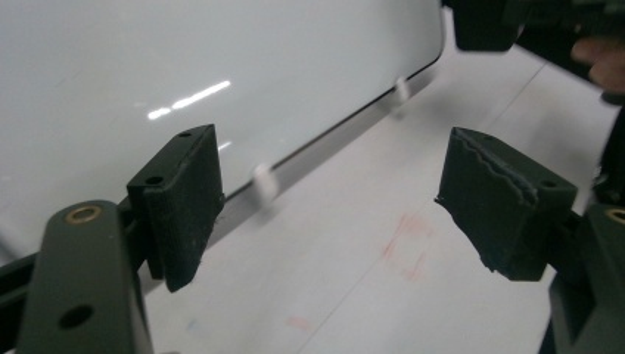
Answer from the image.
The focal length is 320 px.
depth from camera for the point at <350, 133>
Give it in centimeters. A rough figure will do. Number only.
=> 28
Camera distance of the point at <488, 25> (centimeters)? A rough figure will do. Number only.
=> 27
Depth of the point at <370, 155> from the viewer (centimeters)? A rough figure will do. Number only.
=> 27
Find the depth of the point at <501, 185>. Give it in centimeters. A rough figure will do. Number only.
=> 8
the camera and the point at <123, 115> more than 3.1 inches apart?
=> yes
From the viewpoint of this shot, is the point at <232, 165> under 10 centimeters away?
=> no
